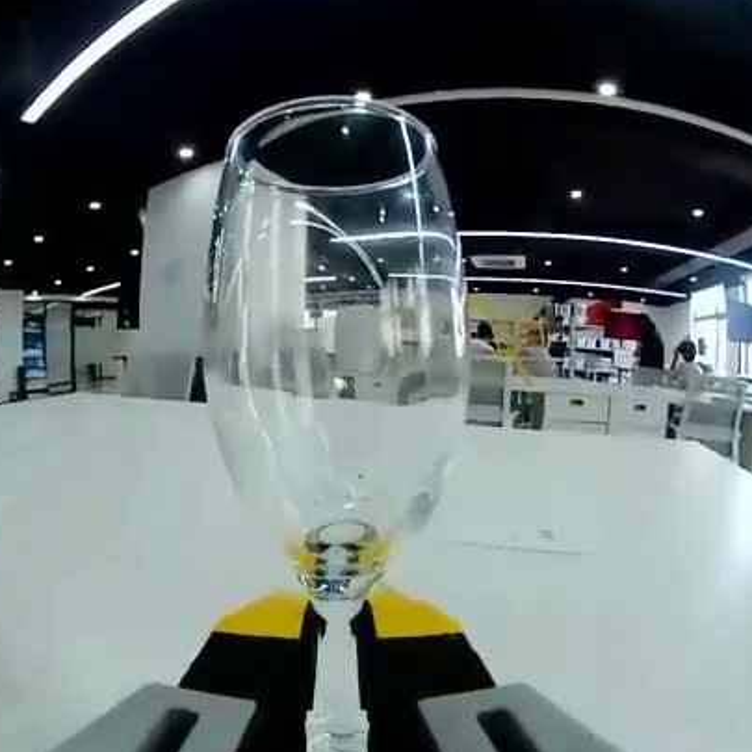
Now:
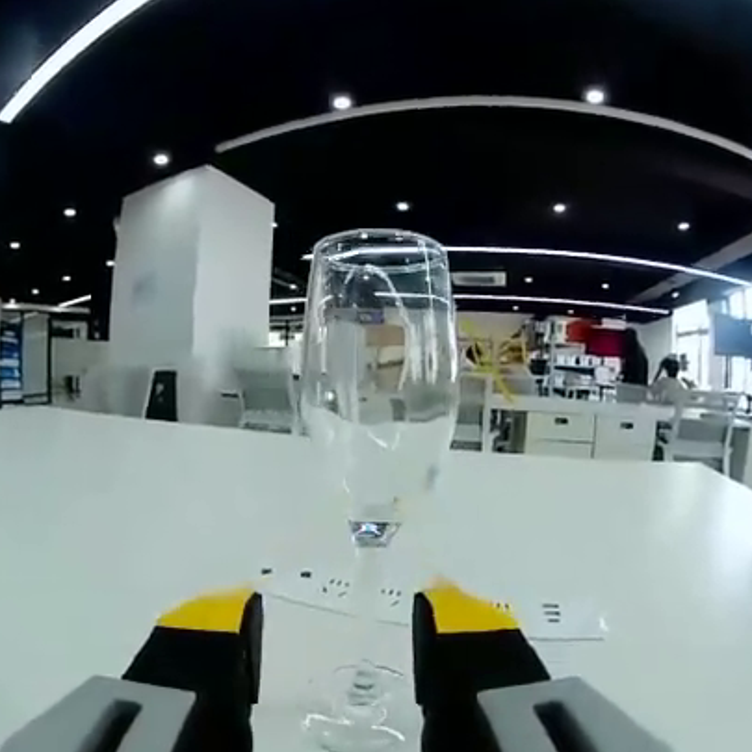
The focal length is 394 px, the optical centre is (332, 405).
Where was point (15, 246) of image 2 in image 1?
[39, 239]
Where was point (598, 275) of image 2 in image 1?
[617, 259]
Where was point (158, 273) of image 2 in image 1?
[188, 263]
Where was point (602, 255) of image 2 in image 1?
[620, 239]
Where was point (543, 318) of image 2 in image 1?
[563, 301]
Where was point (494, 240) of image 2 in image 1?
[514, 225]
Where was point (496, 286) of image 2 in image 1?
[516, 269]
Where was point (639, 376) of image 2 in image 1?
[655, 359]
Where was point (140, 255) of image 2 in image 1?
[167, 244]
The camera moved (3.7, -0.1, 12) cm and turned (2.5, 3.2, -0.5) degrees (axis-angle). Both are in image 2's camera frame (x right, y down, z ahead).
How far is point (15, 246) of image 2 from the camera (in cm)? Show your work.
Same point in image 1: (39, 239)
Lens distortion: too large to triangulate
Depth: about 368.2 cm
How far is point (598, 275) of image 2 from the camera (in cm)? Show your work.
Same point in image 1: (617, 259)
Lens distortion: too large to triangulate
Depth: about 452.3 cm
